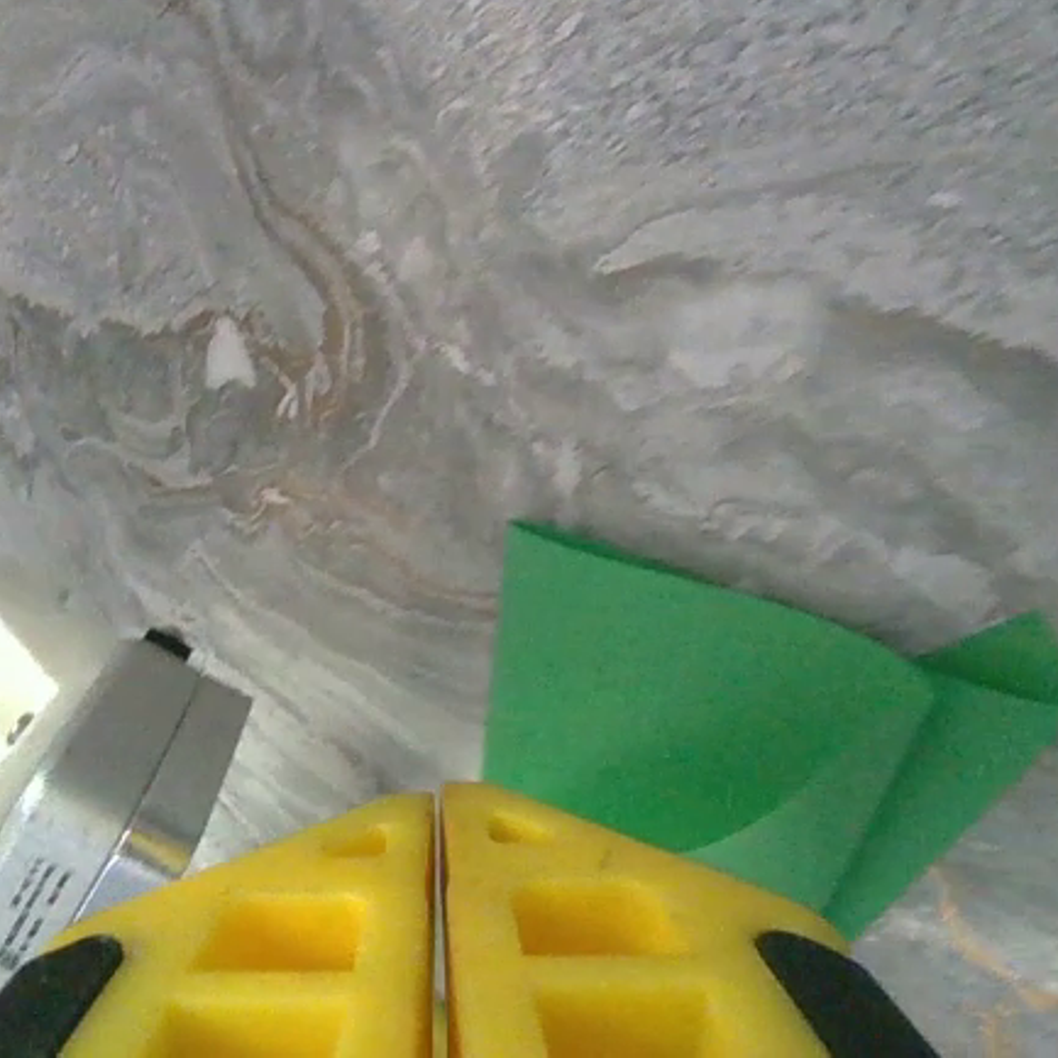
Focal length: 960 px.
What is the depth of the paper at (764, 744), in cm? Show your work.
True span ~ 8.3 cm
Opposite edges: (490, 695), (1007, 788)
Span in pixels = sqrt((1007 - 490)**2 + (788 - 695)**2) = 525 px
Depth = focal length * true span / span in pixels = 960 * 8.3 / 525 = 15.2 cm
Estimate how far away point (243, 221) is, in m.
0.223
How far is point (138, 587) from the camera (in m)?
0.274
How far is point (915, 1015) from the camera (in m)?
0.125
